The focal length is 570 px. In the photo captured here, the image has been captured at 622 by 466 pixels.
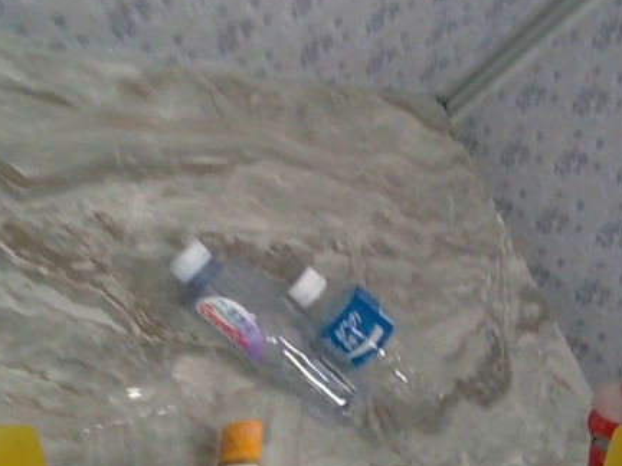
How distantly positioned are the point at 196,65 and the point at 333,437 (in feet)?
1.301

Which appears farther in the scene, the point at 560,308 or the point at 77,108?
the point at 560,308

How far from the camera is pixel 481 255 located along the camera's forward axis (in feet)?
2.378

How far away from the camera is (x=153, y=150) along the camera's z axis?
0.511 meters

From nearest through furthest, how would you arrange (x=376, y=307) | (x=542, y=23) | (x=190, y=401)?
(x=190, y=401) → (x=376, y=307) → (x=542, y=23)

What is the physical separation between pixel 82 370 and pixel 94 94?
0.825ft

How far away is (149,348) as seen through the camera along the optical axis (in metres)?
0.417

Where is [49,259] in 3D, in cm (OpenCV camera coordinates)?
(-18.9, 1.9, 40.9)

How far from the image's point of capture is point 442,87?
2.888ft

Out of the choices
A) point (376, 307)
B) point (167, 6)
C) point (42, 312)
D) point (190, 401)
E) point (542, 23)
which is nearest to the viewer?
point (42, 312)

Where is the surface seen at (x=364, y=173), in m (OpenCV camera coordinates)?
(0.064, -0.070, 0.670)

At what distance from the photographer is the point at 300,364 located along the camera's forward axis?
17.15 inches

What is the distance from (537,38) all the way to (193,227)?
0.587 meters

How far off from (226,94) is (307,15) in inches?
4.95

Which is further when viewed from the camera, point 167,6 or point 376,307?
point 167,6

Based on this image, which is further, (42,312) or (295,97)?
(295,97)

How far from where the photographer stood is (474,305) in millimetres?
665

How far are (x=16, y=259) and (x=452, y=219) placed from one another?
513 mm

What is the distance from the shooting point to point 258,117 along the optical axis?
612 millimetres

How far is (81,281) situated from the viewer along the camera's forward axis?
41.4cm

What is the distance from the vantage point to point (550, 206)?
0.816 meters

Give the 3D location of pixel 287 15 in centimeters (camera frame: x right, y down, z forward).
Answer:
(-2.5, -23.3, 60.7)

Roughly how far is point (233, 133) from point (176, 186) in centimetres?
10.4
